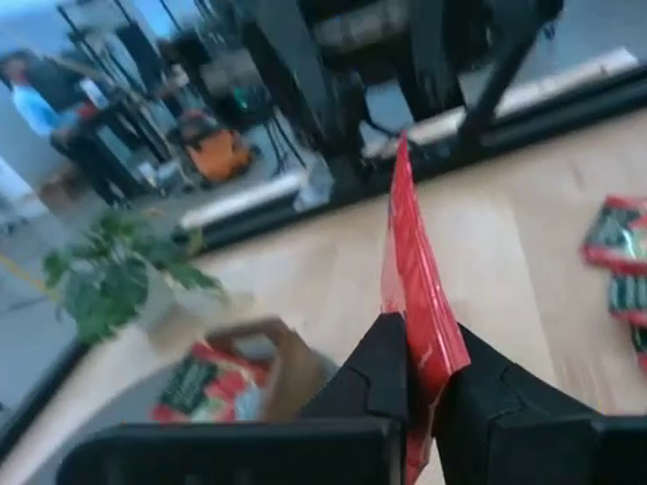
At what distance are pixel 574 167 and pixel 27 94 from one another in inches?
179.06

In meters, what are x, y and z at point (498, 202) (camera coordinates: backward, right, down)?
(-0.415, 0.172, -0.039)

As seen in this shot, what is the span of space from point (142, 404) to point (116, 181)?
4045 mm

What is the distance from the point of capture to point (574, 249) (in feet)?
1.040

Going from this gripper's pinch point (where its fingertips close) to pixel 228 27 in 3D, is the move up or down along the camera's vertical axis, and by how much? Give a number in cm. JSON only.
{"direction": "up", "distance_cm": 12.1}

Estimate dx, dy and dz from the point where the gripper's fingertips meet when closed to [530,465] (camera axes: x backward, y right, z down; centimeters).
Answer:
(6.1, 0.2, 0.5)

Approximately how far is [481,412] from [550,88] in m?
0.596

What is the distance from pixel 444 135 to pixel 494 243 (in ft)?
0.714

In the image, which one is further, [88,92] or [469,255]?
[88,92]

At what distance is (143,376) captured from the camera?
480mm

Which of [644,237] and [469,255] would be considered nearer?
[644,237]

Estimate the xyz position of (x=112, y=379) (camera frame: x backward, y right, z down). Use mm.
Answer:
(-508, -233, 153)

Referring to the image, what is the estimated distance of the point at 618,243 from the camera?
11.36 inches

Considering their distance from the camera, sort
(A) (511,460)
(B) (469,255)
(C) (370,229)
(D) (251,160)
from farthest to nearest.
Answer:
(D) (251,160) → (C) (370,229) → (B) (469,255) → (A) (511,460)

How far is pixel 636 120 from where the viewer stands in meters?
0.411

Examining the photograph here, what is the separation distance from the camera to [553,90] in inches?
20.56

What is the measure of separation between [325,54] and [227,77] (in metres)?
0.052

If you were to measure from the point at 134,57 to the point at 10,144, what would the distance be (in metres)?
1.480

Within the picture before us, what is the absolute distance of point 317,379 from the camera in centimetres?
33.0

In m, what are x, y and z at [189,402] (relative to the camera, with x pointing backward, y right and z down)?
(-0.314, -0.093, 0.112)

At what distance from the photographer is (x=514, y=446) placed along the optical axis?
5.0 cm

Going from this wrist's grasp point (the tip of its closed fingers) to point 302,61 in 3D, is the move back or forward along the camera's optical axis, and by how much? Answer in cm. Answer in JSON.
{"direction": "forward", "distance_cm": 7.6}

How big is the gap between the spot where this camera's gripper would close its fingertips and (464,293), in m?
0.252

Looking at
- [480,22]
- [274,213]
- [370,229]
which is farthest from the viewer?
[274,213]

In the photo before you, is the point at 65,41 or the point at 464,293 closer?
the point at 464,293

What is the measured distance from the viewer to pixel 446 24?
0.169 m

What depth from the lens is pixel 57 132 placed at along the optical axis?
3831 millimetres
